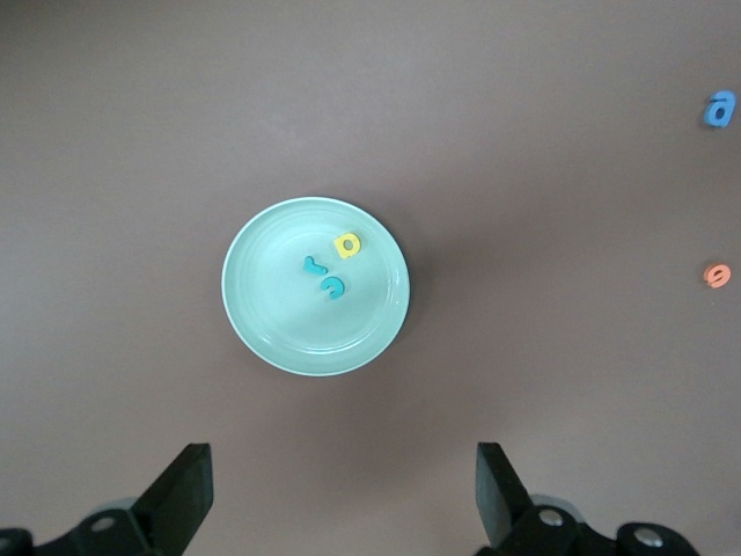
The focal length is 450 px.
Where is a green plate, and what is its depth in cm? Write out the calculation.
Position in the image: (320, 315)
Endpoints: (222, 286), (409, 286)
Apparent size = 409 − 222 = 187 px
True size ≈ 19.6 cm
Depth = focal length × true size ÷ apparent size = 450 × 19.6 ÷ 187 = 47.2 cm
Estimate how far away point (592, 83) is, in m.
0.45
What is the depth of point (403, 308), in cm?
48.2
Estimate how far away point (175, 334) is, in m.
0.51
